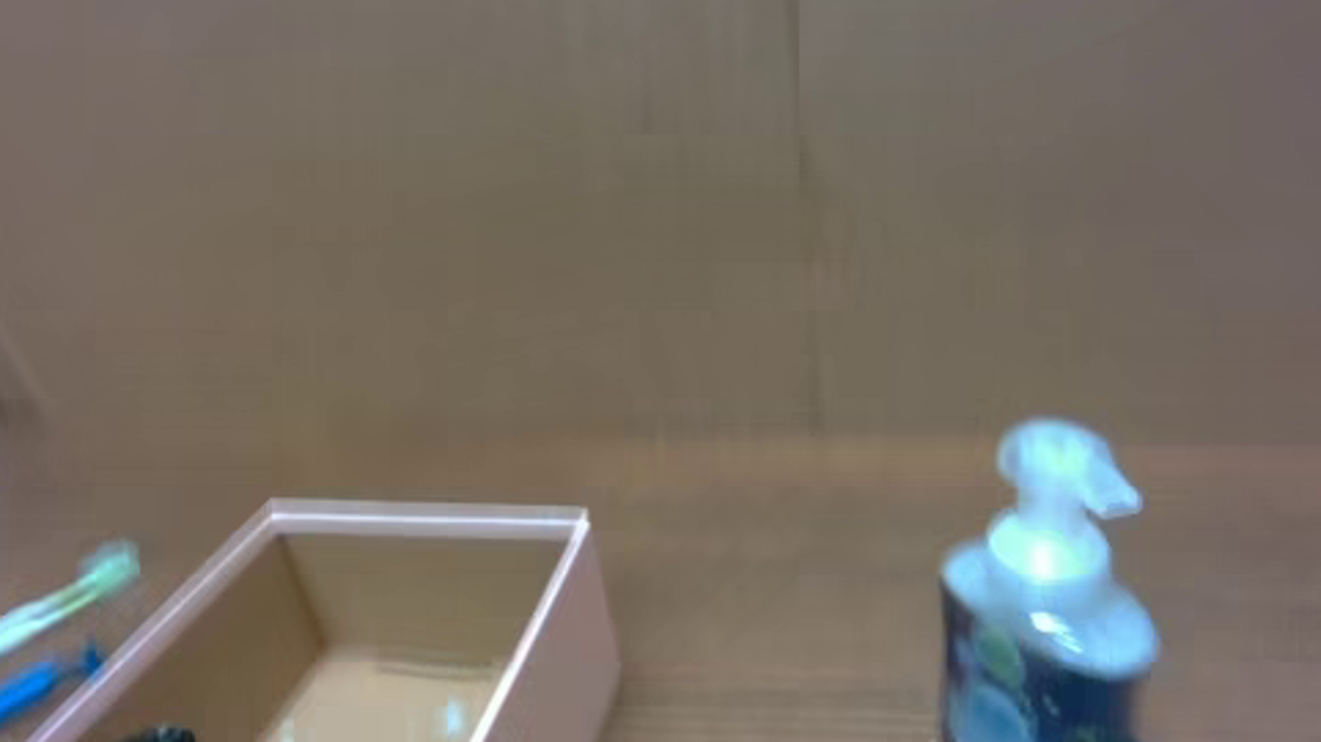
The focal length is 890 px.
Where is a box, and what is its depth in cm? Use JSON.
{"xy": [377, 655], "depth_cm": 52.5}
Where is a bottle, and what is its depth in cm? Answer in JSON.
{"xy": [1053, 644], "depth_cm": 32.0}
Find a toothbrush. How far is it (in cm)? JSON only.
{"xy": [108, 567], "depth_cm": 64.3}
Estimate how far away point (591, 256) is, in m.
0.643
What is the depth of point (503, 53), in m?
0.585
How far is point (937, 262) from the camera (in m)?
0.568
